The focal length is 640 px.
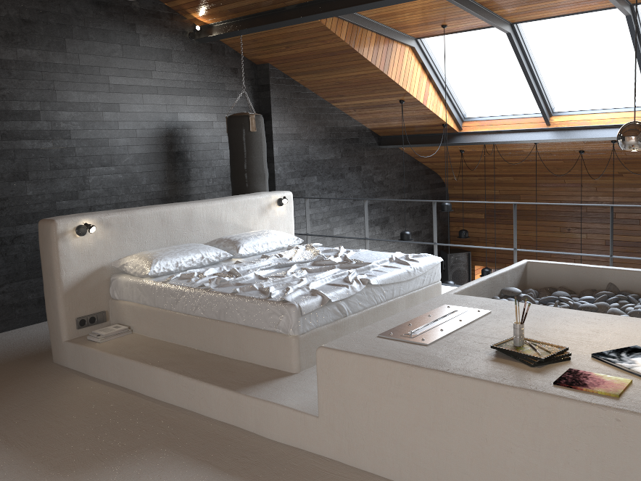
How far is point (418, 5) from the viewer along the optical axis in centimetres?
684

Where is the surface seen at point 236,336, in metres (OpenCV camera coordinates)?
(-0.54, 0.62, 4.20)

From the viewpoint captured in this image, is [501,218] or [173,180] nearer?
[173,180]

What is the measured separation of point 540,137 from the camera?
8515mm

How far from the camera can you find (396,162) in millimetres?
10567

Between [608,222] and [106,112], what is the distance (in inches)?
306

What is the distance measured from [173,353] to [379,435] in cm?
188

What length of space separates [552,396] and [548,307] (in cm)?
132

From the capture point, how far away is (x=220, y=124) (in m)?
7.87

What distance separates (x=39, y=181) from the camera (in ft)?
20.1

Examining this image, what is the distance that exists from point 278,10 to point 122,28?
5.37 ft

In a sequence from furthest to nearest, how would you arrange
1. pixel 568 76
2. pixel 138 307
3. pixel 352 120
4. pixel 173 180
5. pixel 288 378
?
pixel 352 120 > pixel 568 76 > pixel 173 180 > pixel 138 307 > pixel 288 378

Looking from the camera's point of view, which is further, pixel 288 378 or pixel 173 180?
pixel 173 180

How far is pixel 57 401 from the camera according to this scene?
423 cm

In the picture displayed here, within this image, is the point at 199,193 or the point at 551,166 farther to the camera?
the point at 551,166

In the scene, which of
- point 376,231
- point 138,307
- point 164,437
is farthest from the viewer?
point 376,231

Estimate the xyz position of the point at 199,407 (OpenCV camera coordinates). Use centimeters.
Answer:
(-73, 100, 391)

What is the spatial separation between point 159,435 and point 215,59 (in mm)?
5258

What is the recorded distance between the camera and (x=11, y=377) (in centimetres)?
473

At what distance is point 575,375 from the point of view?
2.62 meters

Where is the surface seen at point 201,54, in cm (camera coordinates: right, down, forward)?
(-140, -219, 757)

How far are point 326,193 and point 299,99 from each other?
1405mm

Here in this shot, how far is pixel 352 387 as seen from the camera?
311cm
